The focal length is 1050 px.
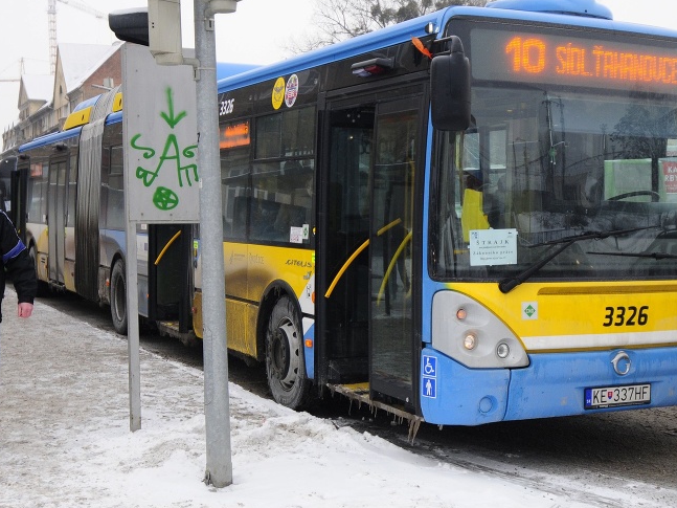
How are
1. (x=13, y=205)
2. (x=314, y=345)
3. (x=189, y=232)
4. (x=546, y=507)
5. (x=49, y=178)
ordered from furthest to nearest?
1. (x=13, y=205)
2. (x=49, y=178)
3. (x=189, y=232)
4. (x=314, y=345)
5. (x=546, y=507)

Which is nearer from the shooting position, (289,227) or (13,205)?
(289,227)

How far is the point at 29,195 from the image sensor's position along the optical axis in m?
20.0

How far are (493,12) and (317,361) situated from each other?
3.05 metres

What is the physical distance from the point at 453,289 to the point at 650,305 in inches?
56.6

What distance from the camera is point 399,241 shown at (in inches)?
288

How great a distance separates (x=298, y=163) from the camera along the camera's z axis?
8.69 m

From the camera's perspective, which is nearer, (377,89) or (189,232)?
(377,89)

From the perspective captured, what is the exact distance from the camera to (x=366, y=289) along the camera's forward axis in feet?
27.0

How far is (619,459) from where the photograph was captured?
7389 mm

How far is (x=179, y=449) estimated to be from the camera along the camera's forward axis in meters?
6.81

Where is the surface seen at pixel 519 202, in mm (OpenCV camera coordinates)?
(1160, -329, 6735)

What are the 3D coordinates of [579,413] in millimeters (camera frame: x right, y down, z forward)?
(1580, 1044, 6891)

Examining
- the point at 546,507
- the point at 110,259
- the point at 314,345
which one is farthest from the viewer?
the point at 110,259

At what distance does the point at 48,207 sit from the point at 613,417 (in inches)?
478

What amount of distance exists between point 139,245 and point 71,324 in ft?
8.32

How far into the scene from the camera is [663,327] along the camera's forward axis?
7.12 meters

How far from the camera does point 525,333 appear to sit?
670 cm

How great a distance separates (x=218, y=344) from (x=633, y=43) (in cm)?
355

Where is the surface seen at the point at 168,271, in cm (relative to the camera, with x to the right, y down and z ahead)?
(-198, 21, 1224)

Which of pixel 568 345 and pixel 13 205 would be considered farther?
pixel 13 205

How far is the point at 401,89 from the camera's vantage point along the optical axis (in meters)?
7.25

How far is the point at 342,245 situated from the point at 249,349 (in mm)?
1985
